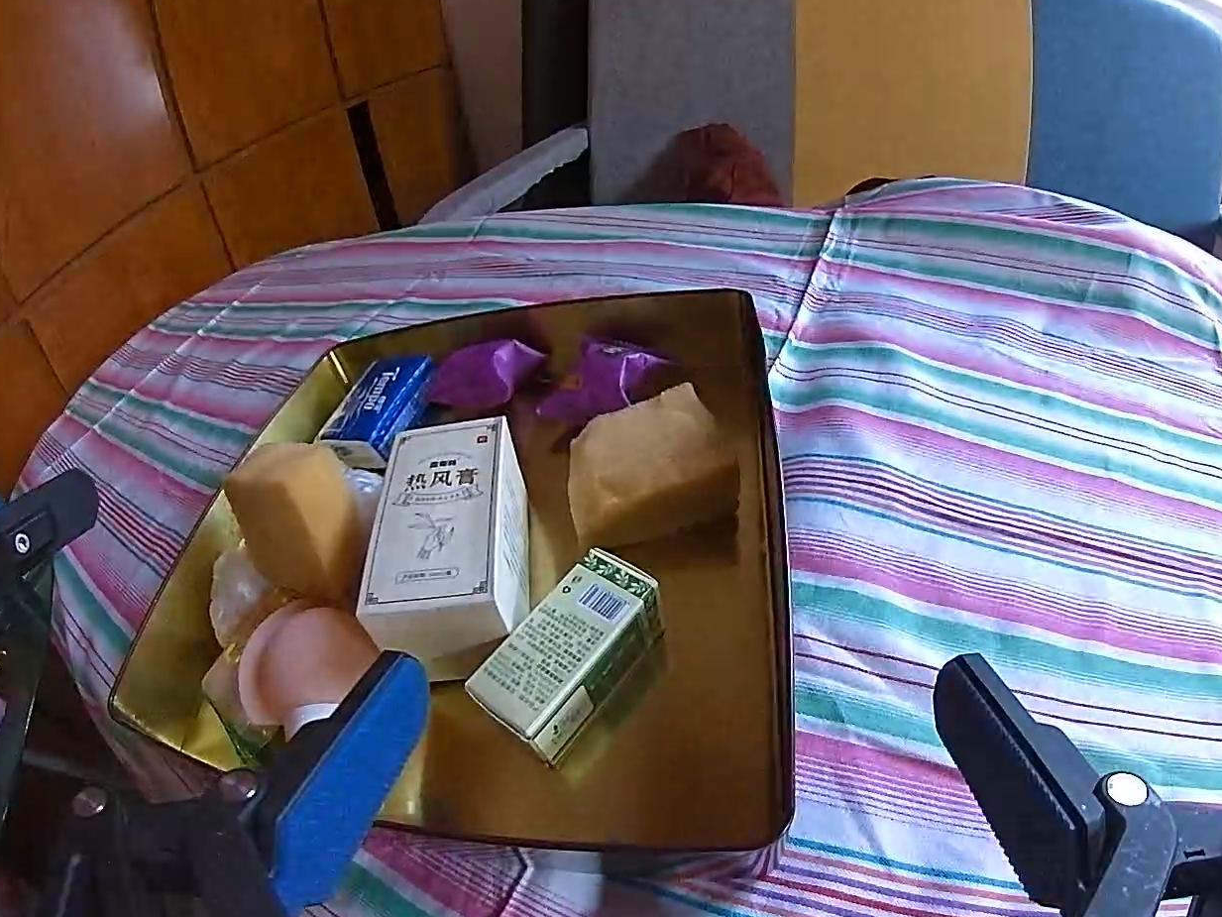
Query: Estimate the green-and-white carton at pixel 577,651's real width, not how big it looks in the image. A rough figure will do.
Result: 40 mm.
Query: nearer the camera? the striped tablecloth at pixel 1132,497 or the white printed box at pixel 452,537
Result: The white printed box.
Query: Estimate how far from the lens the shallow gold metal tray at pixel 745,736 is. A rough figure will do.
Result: 201 mm.
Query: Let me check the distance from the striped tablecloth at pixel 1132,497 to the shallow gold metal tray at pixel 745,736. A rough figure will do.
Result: 244 mm.
